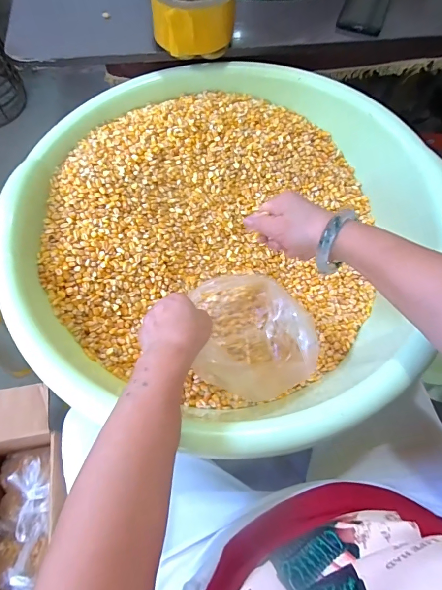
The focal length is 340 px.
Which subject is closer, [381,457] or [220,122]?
[381,457]

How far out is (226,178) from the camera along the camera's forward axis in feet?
1.821

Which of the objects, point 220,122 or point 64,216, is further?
point 220,122

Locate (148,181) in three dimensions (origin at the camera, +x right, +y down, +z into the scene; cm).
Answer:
(-11.0, -17.2, 51.2)

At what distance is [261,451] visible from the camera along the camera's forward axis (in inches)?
13.24

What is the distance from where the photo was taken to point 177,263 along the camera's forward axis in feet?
1.692

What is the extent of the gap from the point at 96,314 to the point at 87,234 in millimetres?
111

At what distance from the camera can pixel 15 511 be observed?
2.009 ft

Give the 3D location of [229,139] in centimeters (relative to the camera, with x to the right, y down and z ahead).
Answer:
(1.4, -25.6, 55.5)

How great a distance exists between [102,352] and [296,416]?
0.822 ft

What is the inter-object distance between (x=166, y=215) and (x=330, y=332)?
0.984 feet

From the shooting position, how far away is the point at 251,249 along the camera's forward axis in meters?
0.567

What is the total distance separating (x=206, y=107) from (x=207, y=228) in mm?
200

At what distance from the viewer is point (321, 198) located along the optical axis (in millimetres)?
579

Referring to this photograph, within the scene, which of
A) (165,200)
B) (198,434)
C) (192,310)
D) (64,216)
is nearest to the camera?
(198,434)

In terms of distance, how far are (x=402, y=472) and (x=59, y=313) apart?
450mm

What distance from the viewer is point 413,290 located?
304 millimetres

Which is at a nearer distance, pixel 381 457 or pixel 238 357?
pixel 381 457

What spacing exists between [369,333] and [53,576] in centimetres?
44.0

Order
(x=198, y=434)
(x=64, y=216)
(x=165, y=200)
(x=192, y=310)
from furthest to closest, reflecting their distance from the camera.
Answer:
1. (x=165, y=200)
2. (x=64, y=216)
3. (x=192, y=310)
4. (x=198, y=434)

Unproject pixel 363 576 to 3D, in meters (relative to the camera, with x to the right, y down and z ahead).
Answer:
(0.079, 0.157, 0.200)

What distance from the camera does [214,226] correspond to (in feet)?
1.794

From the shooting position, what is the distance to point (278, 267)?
22.98 inches
